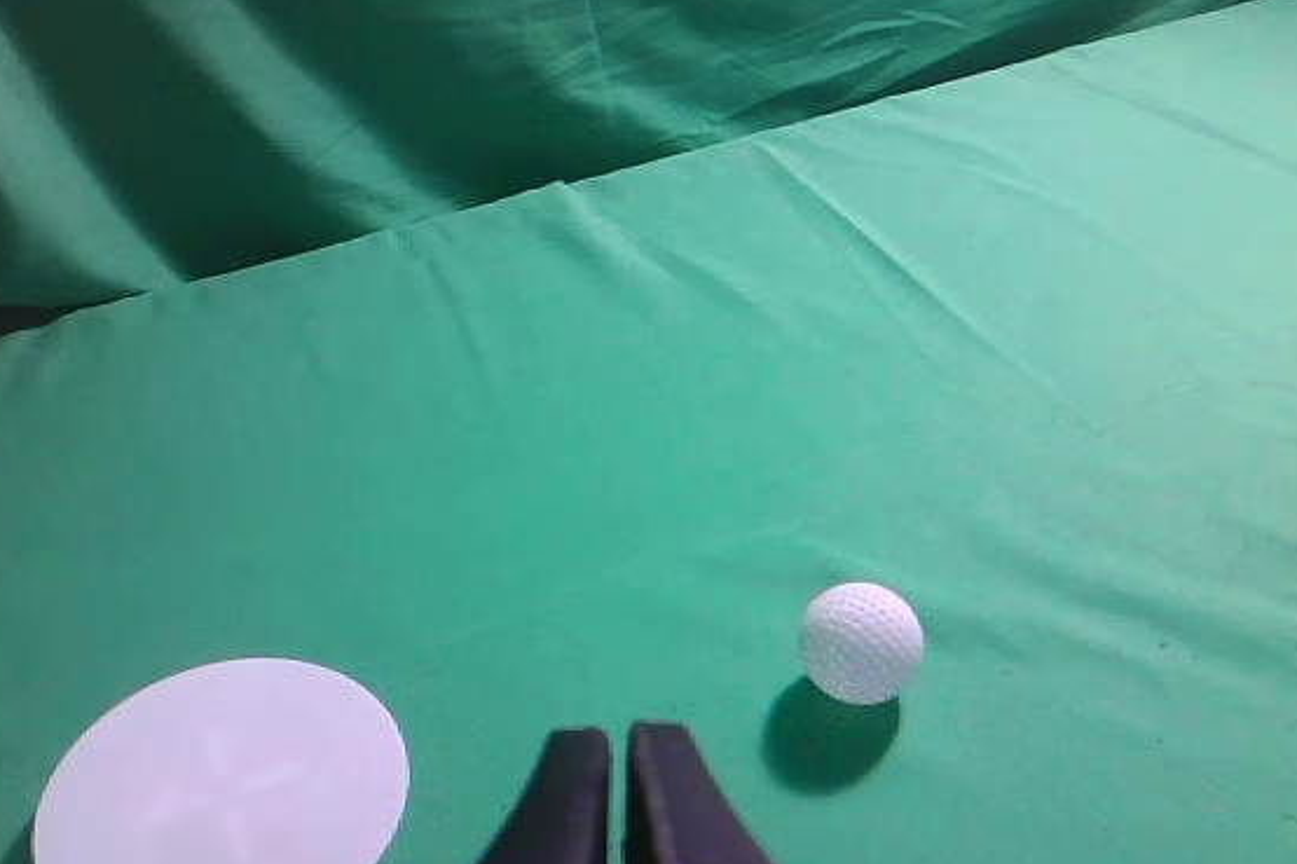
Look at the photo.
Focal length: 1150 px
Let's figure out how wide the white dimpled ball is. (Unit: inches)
1.5 in

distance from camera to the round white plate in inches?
15.3 in

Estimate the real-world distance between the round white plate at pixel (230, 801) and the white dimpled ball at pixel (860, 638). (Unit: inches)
8.5 in

